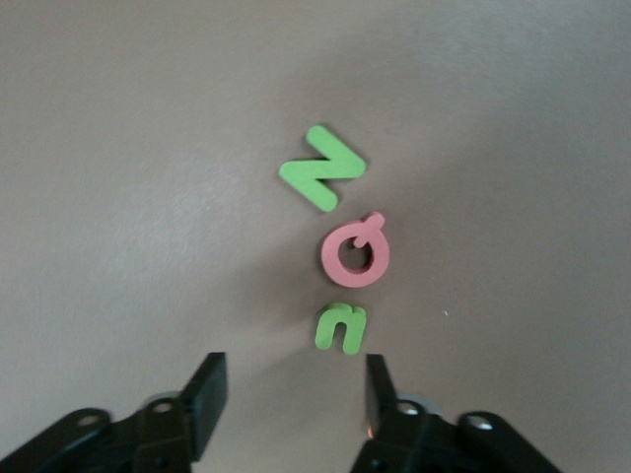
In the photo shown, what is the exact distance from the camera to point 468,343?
204 millimetres

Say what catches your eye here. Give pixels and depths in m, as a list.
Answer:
- small green letter (354,330): 0.195 m

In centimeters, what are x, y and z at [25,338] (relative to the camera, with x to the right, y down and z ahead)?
(-16.1, 5.4, 20.8)

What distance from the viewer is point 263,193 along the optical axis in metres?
0.187

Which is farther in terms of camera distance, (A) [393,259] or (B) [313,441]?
(B) [313,441]

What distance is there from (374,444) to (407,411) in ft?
0.083

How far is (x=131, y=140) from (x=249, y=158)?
5.7 cm

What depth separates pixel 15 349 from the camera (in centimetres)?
21.0

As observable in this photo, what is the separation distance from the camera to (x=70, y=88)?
0.582 ft

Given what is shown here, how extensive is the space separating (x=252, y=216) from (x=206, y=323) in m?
0.064

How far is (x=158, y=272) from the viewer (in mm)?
198

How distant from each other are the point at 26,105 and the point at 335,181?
0.151 meters

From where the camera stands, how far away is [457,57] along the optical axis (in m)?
0.171

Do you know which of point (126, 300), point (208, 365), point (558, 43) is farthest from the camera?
point (126, 300)

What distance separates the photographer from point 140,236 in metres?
0.194

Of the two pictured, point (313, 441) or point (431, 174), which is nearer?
point (431, 174)

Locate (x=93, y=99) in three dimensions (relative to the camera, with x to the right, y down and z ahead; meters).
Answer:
(-0.106, -0.067, 0.178)

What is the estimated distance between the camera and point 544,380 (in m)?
0.208
